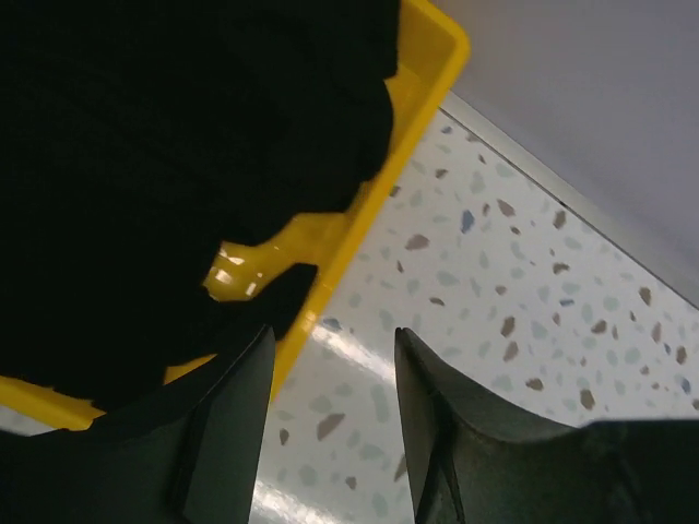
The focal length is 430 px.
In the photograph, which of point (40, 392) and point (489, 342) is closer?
point (40, 392)

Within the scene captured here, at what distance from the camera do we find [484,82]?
1.221 ft

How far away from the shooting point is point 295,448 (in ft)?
1.078

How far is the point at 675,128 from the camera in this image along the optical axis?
1.036 ft

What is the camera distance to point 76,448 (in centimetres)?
4.4

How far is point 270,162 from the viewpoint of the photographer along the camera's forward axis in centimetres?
29.1

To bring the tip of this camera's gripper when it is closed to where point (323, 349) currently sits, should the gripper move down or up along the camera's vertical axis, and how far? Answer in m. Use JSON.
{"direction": "down", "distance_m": 0.043}

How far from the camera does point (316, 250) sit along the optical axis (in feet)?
1.110

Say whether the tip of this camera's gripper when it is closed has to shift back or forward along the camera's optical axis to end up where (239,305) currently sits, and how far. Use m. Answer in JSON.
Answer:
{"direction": "forward", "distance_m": 0.153}

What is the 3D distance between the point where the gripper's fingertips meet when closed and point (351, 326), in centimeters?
20.1

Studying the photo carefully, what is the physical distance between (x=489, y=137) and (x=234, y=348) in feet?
1.154

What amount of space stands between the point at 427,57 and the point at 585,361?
1.037 feet

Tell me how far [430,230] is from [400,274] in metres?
0.049

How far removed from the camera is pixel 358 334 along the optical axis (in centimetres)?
34.9

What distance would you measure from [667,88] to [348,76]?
22.2cm

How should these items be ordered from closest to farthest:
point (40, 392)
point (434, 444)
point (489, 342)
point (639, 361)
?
point (434, 444), point (40, 392), point (489, 342), point (639, 361)

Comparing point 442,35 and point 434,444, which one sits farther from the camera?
point 442,35

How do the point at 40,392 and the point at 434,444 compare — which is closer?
the point at 434,444

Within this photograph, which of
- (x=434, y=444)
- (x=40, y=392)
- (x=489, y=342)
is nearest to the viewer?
(x=434, y=444)

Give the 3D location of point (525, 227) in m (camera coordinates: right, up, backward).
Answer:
(0.160, 0.036, -0.401)

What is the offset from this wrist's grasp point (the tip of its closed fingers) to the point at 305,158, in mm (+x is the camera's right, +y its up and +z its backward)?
(-27, 98, -147)

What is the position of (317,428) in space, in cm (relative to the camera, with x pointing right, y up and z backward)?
(-3.1, -12.8, -33.4)

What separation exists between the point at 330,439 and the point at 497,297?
0.628 feet

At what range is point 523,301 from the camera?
15.53 inches

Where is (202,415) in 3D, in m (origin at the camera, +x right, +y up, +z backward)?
(-0.028, -0.028, -0.078)

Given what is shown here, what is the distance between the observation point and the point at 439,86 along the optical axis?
31.6 cm

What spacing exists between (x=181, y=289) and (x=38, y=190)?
9.9 cm
